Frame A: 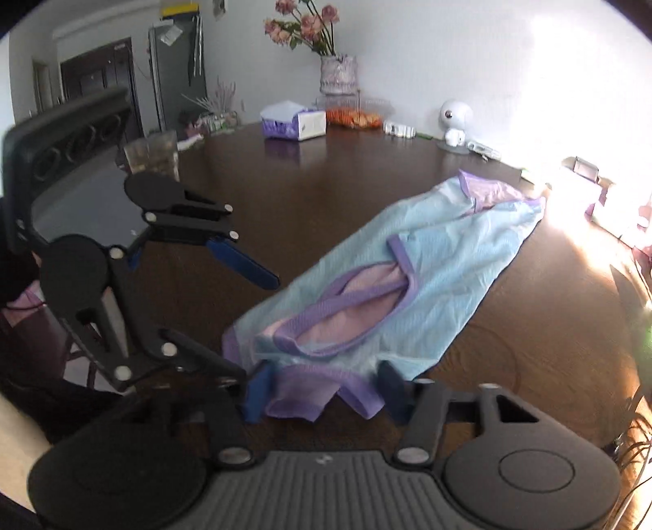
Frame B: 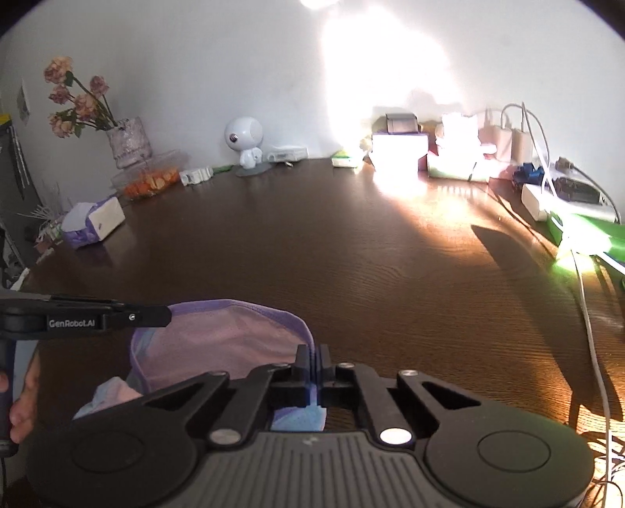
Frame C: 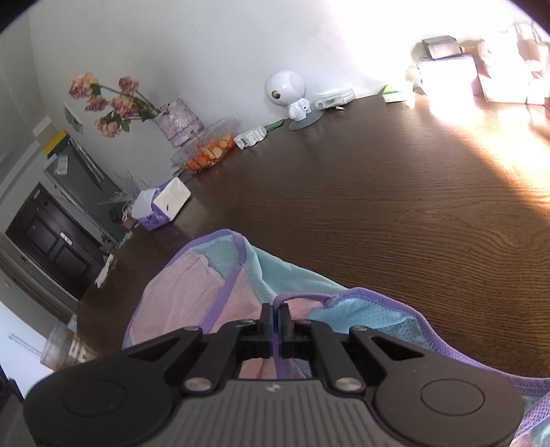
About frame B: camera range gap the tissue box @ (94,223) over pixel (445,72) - 10cm
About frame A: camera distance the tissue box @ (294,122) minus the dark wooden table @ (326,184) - 19cm
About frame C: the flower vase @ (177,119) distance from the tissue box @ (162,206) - 41cm
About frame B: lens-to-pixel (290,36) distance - 43cm
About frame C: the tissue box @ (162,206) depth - 53cm
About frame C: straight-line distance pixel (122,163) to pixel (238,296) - 222cm
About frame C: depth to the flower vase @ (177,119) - 74cm
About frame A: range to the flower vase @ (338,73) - 81cm
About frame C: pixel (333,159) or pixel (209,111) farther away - Pixel (209,111)
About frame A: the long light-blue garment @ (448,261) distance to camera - 25cm
